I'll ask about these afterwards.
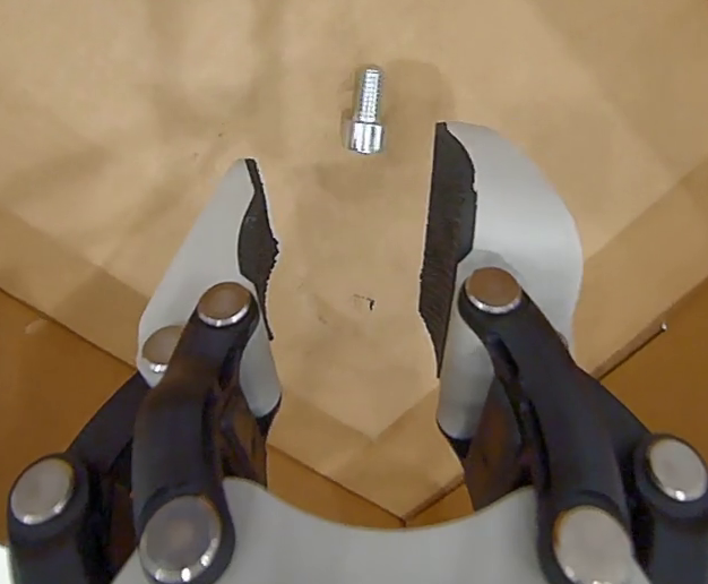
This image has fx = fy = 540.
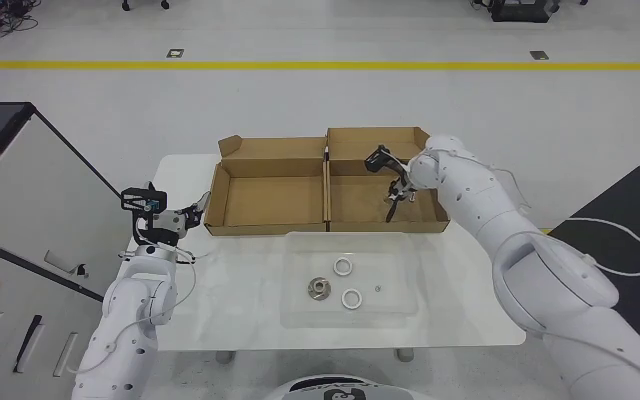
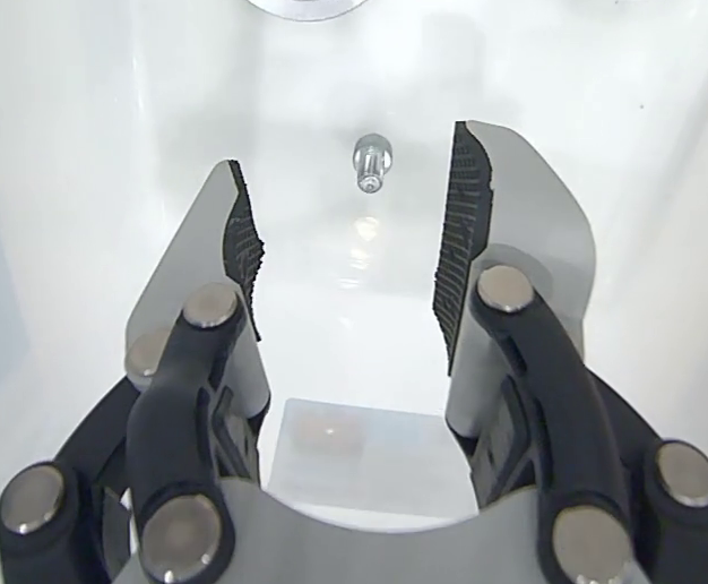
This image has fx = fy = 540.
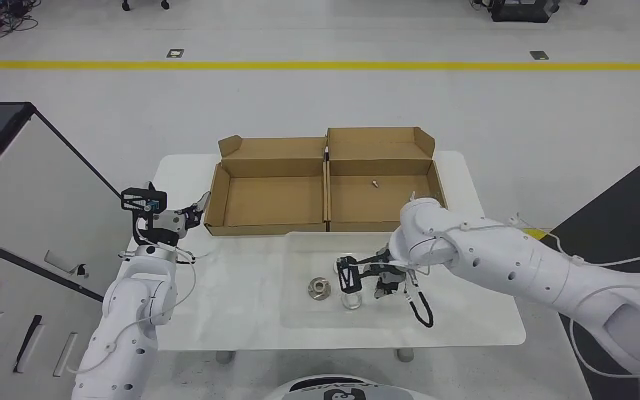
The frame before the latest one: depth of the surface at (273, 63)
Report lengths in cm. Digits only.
15.5
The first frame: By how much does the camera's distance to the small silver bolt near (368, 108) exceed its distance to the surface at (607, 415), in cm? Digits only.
5.9
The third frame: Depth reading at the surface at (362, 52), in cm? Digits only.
15.1
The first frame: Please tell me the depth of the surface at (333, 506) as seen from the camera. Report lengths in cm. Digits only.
21.9
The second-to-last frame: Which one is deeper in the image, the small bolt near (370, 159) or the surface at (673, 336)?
surface at (673, 336)
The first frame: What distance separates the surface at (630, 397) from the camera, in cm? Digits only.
18.7
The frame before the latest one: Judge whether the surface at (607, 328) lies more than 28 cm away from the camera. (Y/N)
N
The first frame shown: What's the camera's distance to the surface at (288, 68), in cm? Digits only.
13.7
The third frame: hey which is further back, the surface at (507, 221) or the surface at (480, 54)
surface at (480, 54)
